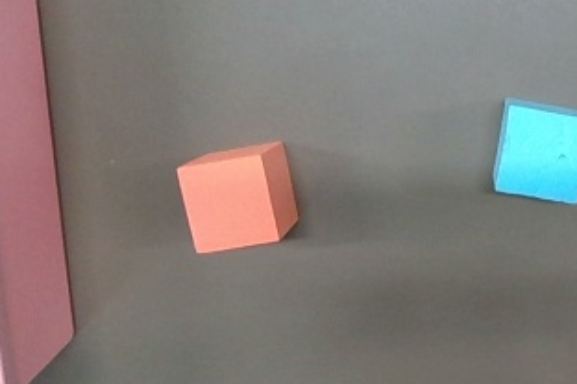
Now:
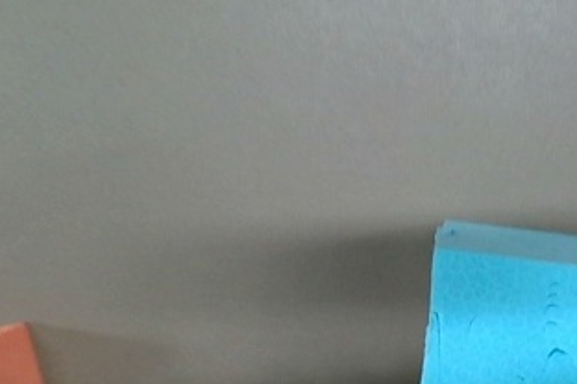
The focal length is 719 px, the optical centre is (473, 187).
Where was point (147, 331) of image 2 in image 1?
[346, 148]
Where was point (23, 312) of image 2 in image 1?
[281, 137]
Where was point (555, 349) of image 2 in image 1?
[561, 155]
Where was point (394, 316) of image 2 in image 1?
[477, 146]
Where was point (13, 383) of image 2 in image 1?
[282, 170]
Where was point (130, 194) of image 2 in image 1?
[342, 76]
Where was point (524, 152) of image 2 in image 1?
[549, 63]
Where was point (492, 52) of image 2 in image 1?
[536, 11]
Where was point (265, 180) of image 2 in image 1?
[414, 71]
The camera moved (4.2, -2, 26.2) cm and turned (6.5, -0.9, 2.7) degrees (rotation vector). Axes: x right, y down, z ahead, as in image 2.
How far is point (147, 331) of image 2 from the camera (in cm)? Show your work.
Same point in image 1: (346, 148)
Lens distortion: small
Corrected for the turn = (346, 148) rotated by (-6.5, 0.9, -2.7) degrees = (358, 235)
Disparity in x = 358 - 147 = 211 px
Pixels from centre = 358 - 473 = -115 px
Depth = (focal length * move right - pixels from centre * move ahead) / disparity = (719 * 4.2 - (-115) * 26.2) / 211 = (3019.8 - (-3013)) / 211 = 6032.8 / 211 = 28.6 cm
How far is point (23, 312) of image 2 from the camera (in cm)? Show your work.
Same point in image 1: (281, 137)
Lens distortion: too large to triangulate
Estimated depth ~ 28.1 cm
